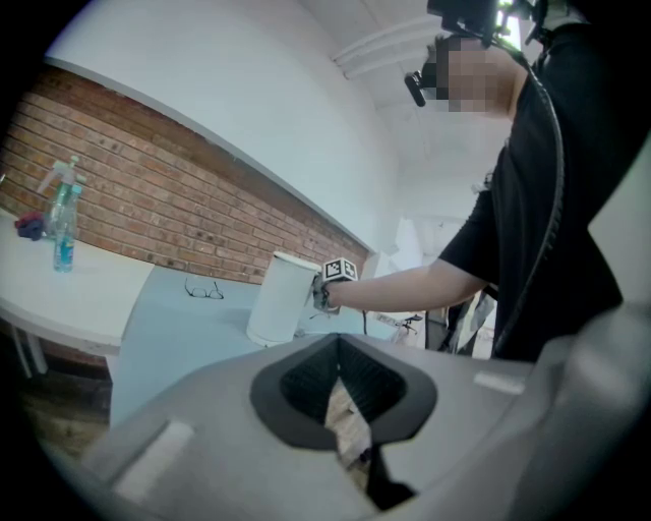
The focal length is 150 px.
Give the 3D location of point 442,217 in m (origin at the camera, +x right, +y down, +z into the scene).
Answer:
(1.536, -0.546, 1.780)

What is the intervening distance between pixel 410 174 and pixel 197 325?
288.4cm

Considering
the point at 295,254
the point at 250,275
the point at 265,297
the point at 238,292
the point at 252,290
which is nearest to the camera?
the point at 265,297

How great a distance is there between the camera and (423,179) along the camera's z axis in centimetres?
199.5

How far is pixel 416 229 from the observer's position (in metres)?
4.007

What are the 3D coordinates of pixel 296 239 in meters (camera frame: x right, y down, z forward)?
(-0.258, -0.136, 1.155)

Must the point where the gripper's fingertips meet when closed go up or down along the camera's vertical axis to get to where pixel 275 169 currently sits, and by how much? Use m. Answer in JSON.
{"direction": "up", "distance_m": 0.556}

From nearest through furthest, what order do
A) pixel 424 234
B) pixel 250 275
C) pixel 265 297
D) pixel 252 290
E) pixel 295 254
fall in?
pixel 265 297 < pixel 252 290 < pixel 250 275 < pixel 295 254 < pixel 424 234

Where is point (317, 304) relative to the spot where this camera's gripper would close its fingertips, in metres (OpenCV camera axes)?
(-0.045, 0.092, 0.345)

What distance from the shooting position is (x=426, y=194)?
193.0 centimetres

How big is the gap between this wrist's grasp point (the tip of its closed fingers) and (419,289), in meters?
0.281

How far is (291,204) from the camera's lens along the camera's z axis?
106.0 cm

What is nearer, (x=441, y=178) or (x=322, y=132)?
(x=322, y=132)

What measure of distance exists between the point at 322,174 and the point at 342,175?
245 millimetres

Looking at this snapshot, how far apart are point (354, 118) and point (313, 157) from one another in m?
0.825

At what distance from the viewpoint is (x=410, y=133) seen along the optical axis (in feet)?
5.520

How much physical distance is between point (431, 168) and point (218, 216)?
277.1 cm

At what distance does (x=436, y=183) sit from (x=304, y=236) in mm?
2106

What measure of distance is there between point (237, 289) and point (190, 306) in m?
0.348

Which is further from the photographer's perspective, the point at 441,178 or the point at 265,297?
the point at 441,178

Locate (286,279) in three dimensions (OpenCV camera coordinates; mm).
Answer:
(-109, 55, 371)

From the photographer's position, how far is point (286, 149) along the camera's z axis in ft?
2.614

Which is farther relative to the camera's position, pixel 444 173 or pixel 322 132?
pixel 444 173

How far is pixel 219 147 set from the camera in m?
0.610

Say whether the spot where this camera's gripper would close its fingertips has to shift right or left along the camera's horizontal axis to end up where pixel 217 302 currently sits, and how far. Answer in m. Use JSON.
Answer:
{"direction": "left", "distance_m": 0.425}

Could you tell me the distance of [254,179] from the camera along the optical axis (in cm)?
82.0

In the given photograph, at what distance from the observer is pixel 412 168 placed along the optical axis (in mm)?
2130
